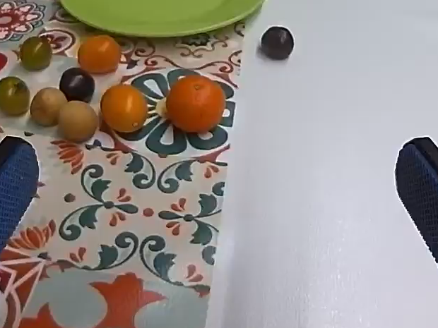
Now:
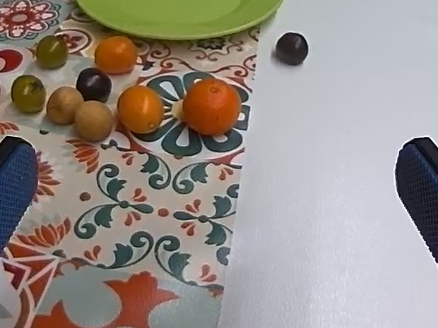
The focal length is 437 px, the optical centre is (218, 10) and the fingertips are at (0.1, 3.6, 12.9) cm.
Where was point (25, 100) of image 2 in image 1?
[9, 102]
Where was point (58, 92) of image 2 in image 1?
[42, 93]
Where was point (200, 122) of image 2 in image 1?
[184, 119]
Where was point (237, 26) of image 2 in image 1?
[221, 21]
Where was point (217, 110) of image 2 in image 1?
[200, 107]
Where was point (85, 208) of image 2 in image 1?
[70, 209]
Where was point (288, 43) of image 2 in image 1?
[273, 37]
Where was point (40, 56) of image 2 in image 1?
[24, 57]
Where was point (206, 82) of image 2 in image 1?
[189, 79]
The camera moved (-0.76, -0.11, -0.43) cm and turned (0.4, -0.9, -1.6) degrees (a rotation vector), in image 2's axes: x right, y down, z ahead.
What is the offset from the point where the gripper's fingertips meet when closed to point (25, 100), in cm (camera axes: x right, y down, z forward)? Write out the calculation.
Match in image 1: (9, 102)
Lens distortion: too large to triangulate
Depth by eye ≈ 29.1 cm
Right of the camera ≈ -14.0 cm
Down from the camera ≈ 6.6 cm
Offset = (right, down, depth) − fingertips = (-14.0, 6.6, 29.1) − (0.1, 3.6, 12.9) = (-14.1, 3.0, 16.2) cm
Between the fingers? no
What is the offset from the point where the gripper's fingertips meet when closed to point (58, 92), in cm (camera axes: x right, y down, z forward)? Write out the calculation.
Match in image 1: (42, 93)
Lens distortion: too large to triangulate
Depth by eye ≈ 29.0 cm
Right of the camera ≈ -11.3 cm
Down from the camera ≈ 5.8 cm
Offset = (right, down, depth) − fingertips = (-11.3, 5.8, 29.0) − (0.1, 3.6, 12.9) = (-11.4, 2.2, 16.1) cm
Between the fingers? no
